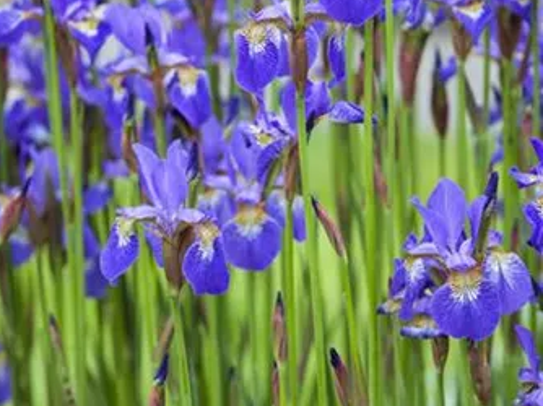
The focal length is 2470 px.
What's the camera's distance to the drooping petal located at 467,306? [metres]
1.24
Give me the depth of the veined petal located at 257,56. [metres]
1.27
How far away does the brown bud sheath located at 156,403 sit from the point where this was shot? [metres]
1.29
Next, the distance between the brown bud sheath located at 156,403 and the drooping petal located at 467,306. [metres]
0.17
